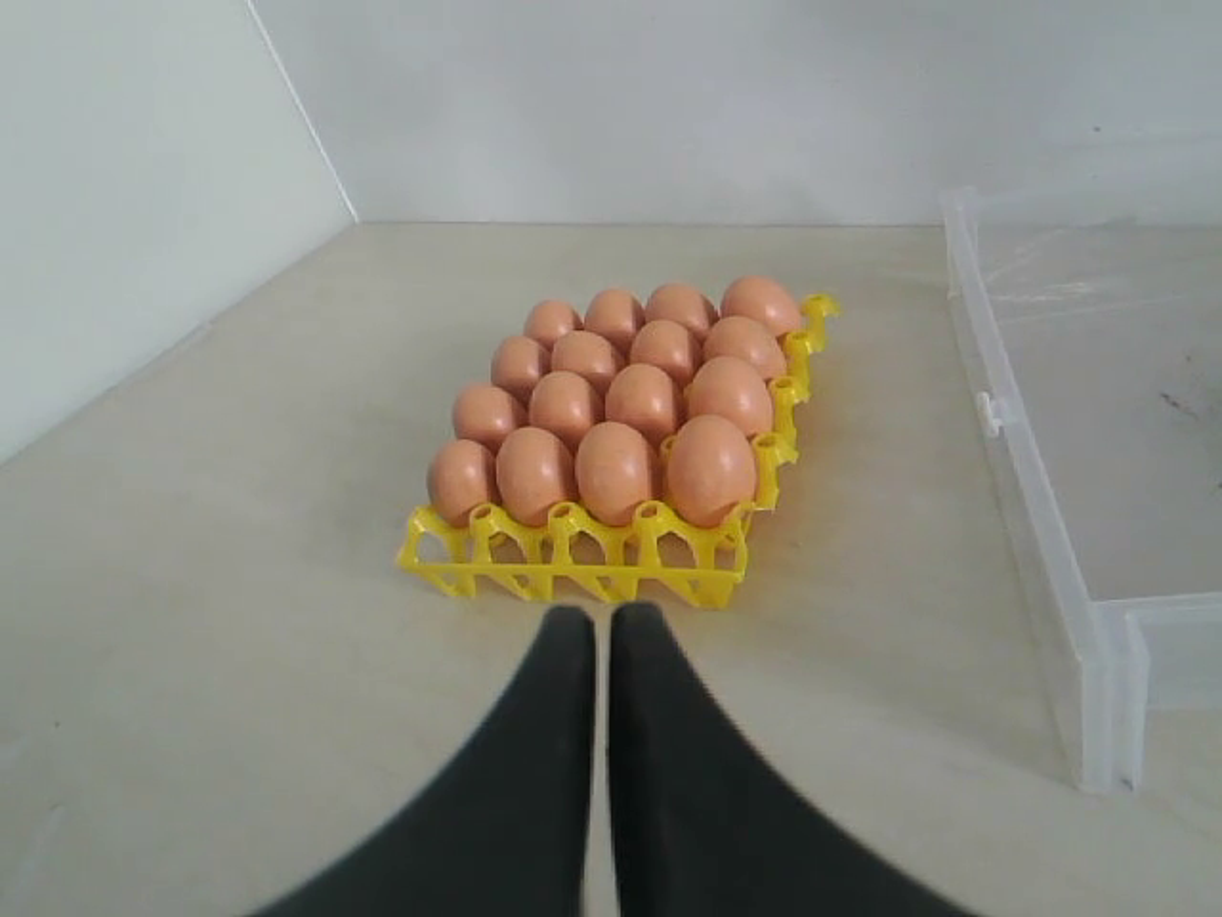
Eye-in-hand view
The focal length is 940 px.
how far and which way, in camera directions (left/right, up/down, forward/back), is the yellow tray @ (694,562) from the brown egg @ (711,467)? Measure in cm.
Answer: 0.6 cm left, then 4.9 cm down, then 2.1 cm forward
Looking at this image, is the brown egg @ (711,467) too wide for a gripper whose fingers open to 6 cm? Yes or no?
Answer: no
